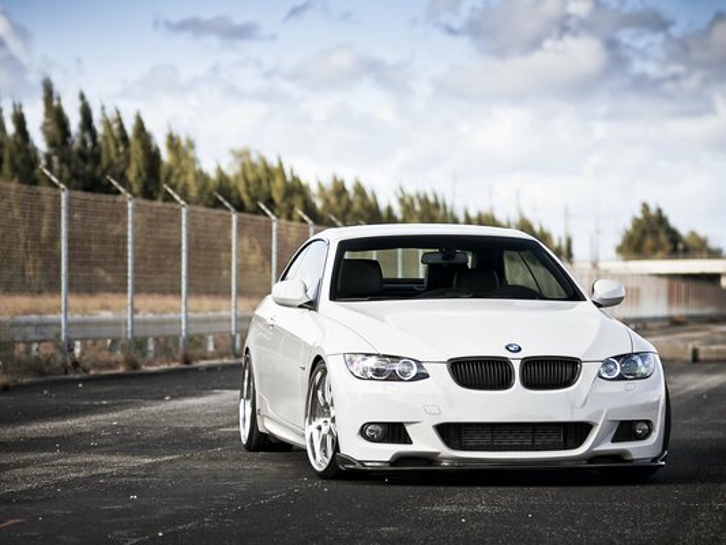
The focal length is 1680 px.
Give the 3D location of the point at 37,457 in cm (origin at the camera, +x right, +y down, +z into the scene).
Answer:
(-221, 126, 1142)

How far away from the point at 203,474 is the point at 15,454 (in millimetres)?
2053

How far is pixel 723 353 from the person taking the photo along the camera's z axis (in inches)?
1123

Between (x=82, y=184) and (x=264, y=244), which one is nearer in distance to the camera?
(x=264, y=244)

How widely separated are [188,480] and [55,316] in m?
13.9

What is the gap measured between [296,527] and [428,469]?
191 centimetres

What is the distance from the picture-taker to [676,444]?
12.3m

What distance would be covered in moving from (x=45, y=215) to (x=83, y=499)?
14289 millimetres

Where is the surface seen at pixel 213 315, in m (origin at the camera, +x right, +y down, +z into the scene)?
(-2.59, 0.74, 29.02)

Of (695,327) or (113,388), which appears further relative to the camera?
(695,327)

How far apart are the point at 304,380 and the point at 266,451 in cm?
184

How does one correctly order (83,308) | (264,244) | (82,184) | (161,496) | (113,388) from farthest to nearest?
1. (82,184)
2. (264,244)
3. (83,308)
4. (113,388)
5. (161,496)

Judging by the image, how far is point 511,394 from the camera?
29.9ft

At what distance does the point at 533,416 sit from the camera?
29.9 feet

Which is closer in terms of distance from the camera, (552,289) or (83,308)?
(552,289)

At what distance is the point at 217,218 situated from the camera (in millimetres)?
28860

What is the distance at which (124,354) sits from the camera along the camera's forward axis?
24807 mm

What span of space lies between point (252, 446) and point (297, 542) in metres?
4.39

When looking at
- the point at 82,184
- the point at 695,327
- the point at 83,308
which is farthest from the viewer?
the point at 82,184

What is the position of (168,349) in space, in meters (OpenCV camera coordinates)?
(-3.19, 1.26, 27.50)

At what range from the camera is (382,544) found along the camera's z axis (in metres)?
7.26

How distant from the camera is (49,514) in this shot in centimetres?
831

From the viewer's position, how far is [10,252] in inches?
860
